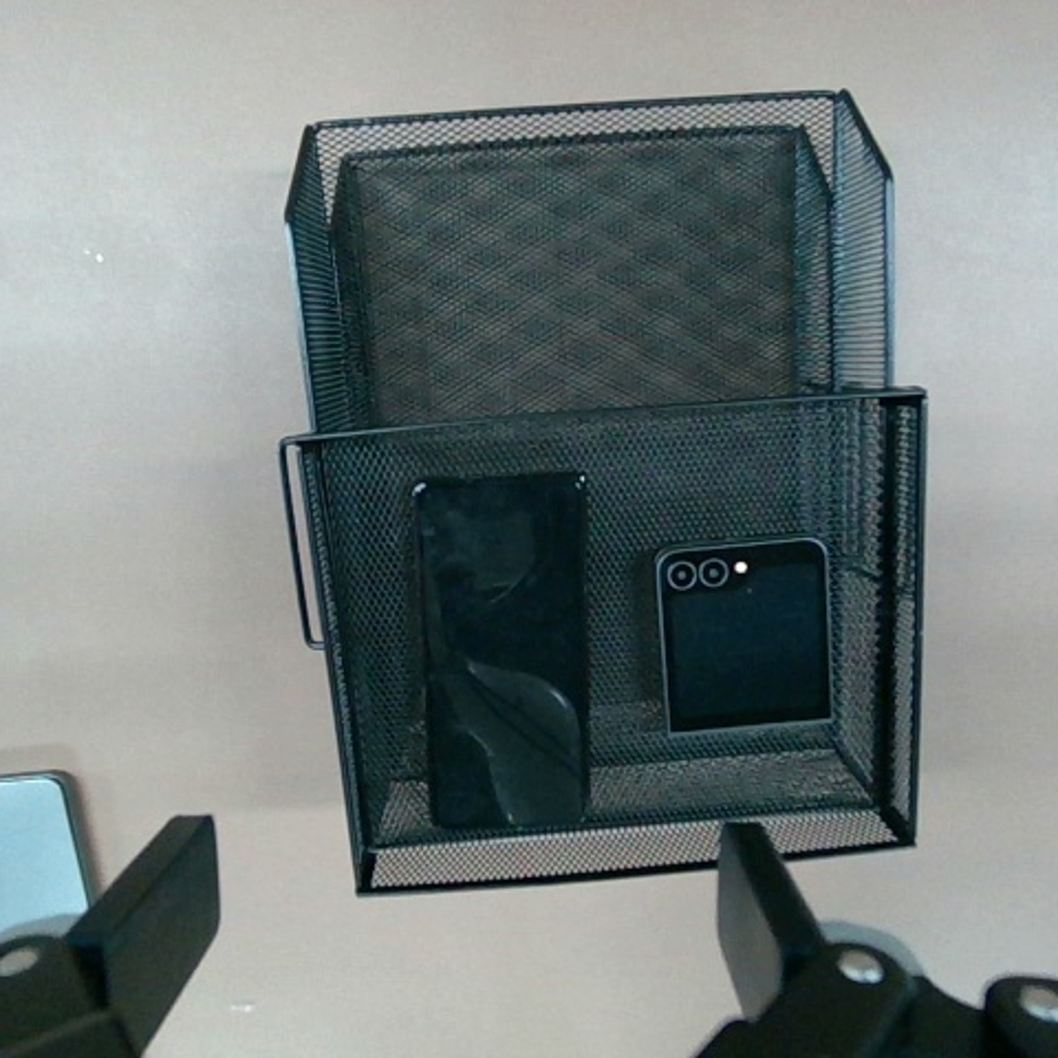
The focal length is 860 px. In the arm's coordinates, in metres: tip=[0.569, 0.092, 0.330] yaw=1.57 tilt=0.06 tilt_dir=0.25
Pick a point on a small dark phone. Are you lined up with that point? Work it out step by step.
Small dark phone: at (499, 538)
Spot straight below the gripper: (494, 597)
Gap right in the picture ≈ 0.003 m
Gap up in the picture ≈ 0.025 m
Picture right, in the arm's axes = (cos(yaw), sin(yaw)) = (cos(1.57), sin(1.57)) = (0.001, 1.000)
Picture up, in the arm's axes = (-sin(yaw), cos(yaw)) = (-1.000, 0.001)
Move = gap right * picture right + gap up * picture up = 0.003 * (0.001, 1.000) + 0.025 * (-1.000, 0.001) = (-0.025, 0.003) m
Target = tip + move = (0.569, 0.092) + (-0.025, 0.003) = (0.544, 0.095) m
Distance to move = sqrt((-0.025)^2 + 0.003^2) = 0.025 m
Lined up (within 0.02 m)? 0.025 >= 0.02, so no
